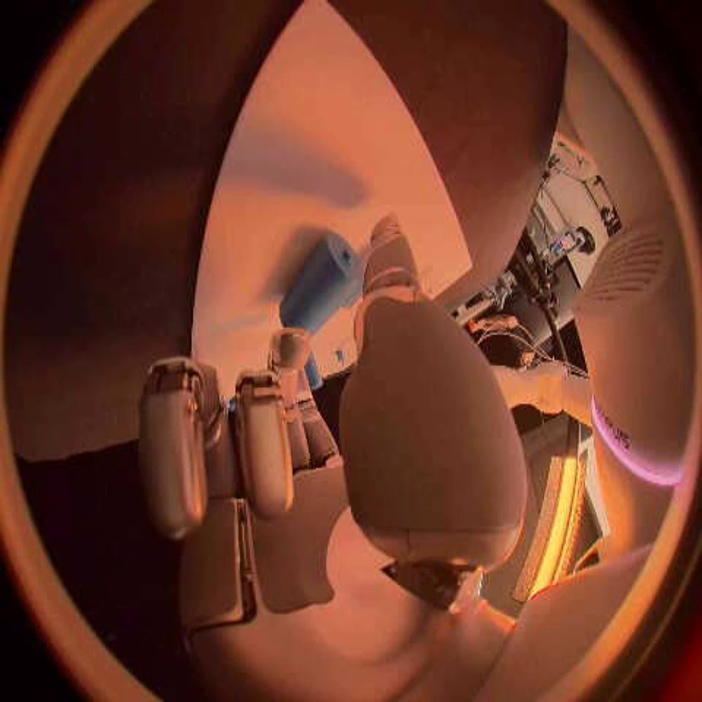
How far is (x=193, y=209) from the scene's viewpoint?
0.06 m

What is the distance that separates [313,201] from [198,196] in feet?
0.18

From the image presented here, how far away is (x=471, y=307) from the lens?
4.693ft

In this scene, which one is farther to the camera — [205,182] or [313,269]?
[313,269]

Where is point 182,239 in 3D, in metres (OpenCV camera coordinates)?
(-0.080, -0.044, 0.070)

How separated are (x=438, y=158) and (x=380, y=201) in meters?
0.05

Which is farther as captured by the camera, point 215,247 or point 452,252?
point 452,252

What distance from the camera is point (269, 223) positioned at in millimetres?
89

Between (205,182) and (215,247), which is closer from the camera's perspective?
(205,182)

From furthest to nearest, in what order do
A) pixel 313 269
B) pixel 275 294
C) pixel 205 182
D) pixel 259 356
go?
pixel 259 356
pixel 275 294
pixel 313 269
pixel 205 182

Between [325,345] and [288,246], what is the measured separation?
184mm

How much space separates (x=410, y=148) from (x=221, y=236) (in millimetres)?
106

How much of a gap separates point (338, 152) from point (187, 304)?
114mm

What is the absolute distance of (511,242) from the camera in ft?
1.00

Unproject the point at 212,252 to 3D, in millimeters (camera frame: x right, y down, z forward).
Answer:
(-68, -41, 83)

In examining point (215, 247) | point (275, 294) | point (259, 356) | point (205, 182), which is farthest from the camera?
point (259, 356)

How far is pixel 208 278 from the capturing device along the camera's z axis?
93 millimetres

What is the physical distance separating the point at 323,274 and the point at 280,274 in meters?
0.04

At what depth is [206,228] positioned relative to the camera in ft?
0.23

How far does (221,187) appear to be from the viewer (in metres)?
0.06

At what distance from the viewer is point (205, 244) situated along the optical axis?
0.08 m

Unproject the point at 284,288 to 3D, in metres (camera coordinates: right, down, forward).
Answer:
(-0.045, -0.037, 0.139)

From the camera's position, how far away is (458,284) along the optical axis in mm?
362
